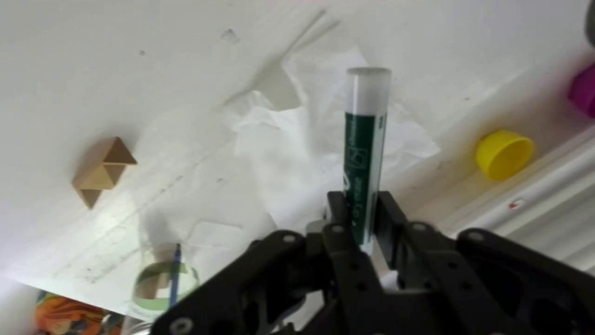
Q1. Locate the green marker with one point. It may not be in the frame, in which case answer "absent".
A1. (366, 139)

Q2. Where along the depth axis is the yellow cup, counting from the camera? It may not be in the frame, in which case answer "absent".
A2. The yellow cup is at a depth of 15.9 in.

Q3. how far away is point (441, 253) from the camera in this shot
A3. In camera coordinates, point (441, 253) has a depth of 4.1 in.

Q4. I want to know how far point (399, 146) is from the camera.
A4. The z-distance from the camera to point (399, 146) is 14.8 in.

